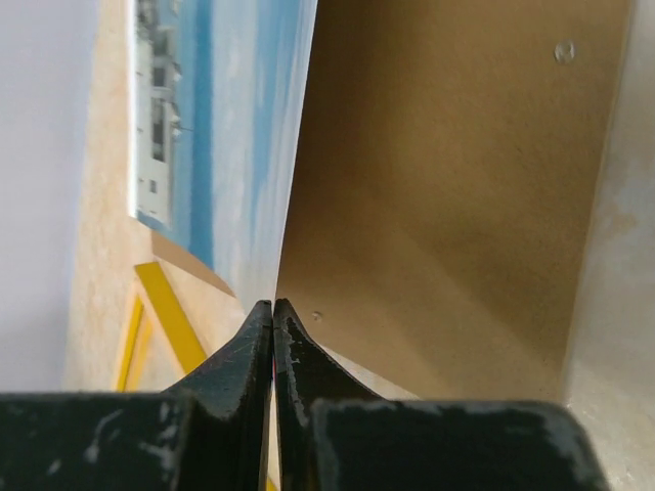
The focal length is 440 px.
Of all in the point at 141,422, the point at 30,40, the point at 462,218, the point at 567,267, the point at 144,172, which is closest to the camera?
the point at 141,422

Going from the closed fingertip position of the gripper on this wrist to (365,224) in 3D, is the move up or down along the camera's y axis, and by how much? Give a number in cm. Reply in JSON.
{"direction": "up", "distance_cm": 3.0}

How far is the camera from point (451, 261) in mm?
152

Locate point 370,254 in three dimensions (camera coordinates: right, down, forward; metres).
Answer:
(0.017, 0.003, 0.178)

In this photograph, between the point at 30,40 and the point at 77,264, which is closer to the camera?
the point at 30,40

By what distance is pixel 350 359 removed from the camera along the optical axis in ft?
0.64

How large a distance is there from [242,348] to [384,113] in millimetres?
106

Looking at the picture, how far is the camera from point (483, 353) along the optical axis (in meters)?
0.15

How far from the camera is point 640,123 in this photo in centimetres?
11.4

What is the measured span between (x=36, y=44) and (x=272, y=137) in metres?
0.36

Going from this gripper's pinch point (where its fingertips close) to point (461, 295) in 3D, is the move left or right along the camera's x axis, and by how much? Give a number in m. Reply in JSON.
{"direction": "right", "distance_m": 0.062}

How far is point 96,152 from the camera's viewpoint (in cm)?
45.2

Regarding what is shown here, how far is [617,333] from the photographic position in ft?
0.40

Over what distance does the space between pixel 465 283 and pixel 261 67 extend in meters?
0.14

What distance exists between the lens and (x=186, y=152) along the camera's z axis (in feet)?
0.93

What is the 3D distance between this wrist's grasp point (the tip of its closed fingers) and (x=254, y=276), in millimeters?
96

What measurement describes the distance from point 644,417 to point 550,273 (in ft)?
0.14

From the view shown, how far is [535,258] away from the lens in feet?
0.43

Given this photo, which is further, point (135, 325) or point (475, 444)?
point (135, 325)

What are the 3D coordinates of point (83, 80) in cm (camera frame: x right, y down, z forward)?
(-26.5, -18.0, 45.6)

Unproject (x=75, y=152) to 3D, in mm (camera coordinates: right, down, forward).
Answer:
(-306, -112, 508)

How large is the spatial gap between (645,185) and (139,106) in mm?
329

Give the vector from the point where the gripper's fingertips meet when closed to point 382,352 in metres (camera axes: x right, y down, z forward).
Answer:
(0.040, 0.021, 0.032)

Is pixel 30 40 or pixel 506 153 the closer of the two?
pixel 506 153

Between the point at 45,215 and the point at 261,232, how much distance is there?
0.46 metres

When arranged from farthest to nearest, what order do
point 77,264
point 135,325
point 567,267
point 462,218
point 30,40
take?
point 77,264 → point 30,40 → point 135,325 → point 462,218 → point 567,267

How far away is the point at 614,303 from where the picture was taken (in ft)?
0.40
